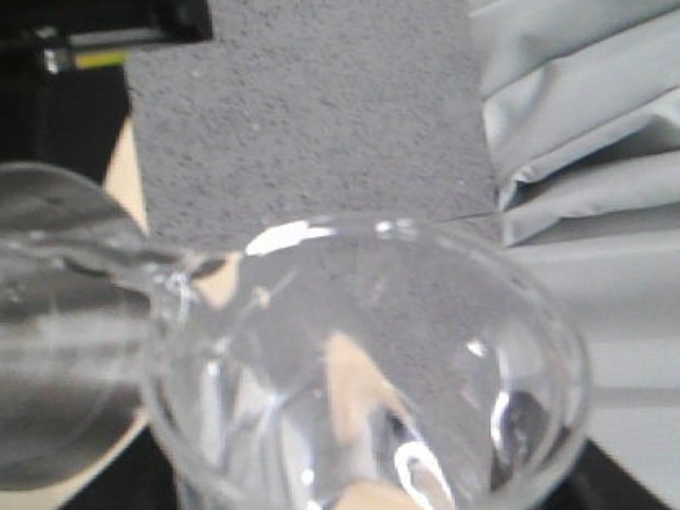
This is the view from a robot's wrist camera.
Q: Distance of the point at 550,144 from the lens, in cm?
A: 53.7 cm
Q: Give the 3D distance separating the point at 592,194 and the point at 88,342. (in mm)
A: 449 mm
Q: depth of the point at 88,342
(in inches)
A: 4.8 in
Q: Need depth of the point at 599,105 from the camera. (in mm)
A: 509 mm
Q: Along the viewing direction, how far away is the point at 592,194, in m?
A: 0.518 m
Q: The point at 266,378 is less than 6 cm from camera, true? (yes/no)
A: no
